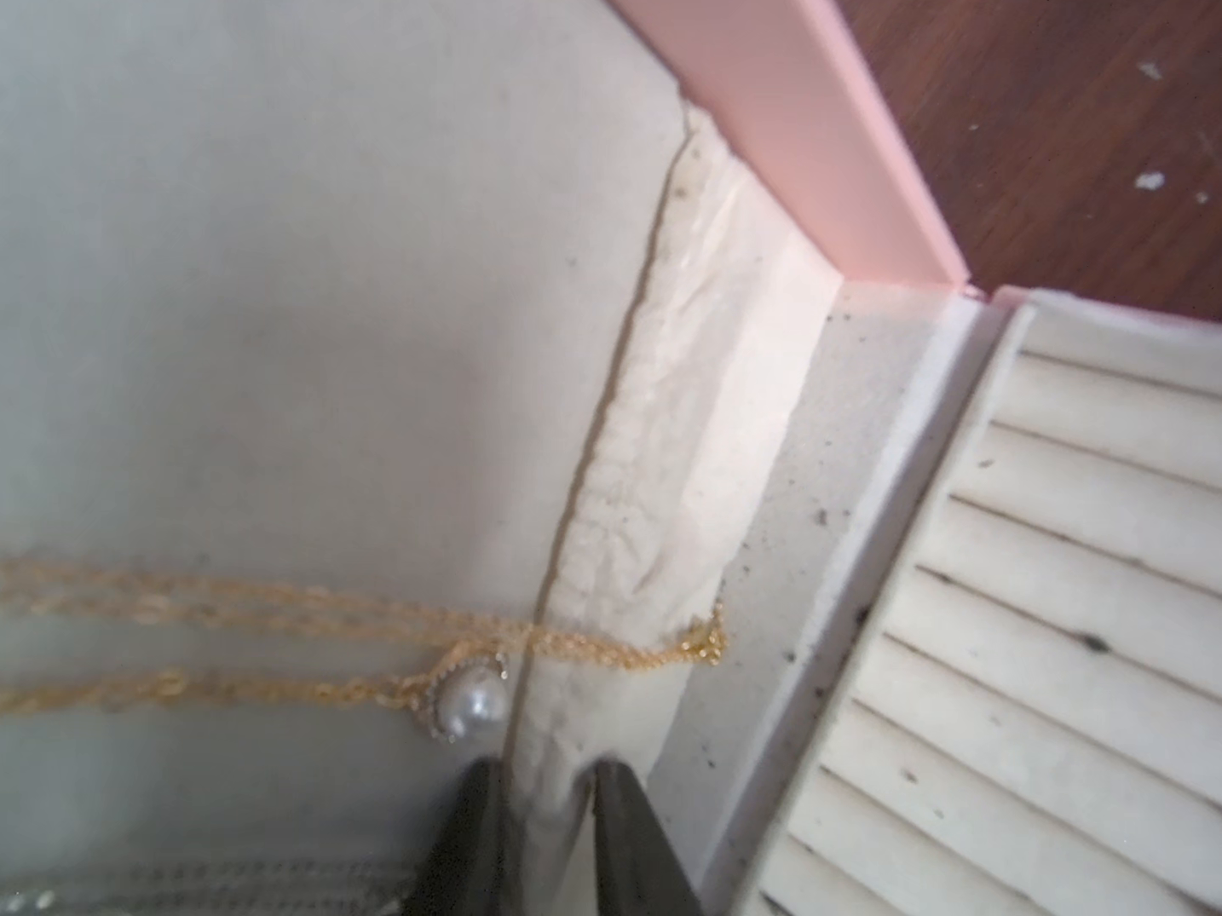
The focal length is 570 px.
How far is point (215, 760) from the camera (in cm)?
6.7
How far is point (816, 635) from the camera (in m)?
0.118
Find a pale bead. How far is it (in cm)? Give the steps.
Pixel: (472, 697)
Edges: (435, 705), (509, 696)
Span in the image = √((509 - 435)² + (705 - 696)²) = 75 px
Actual span ≈ 1.1 cm
Depth = focal length × actual span / span in the image = 570 × 1.1 / 75 = 8.4 cm
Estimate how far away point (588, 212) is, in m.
0.078
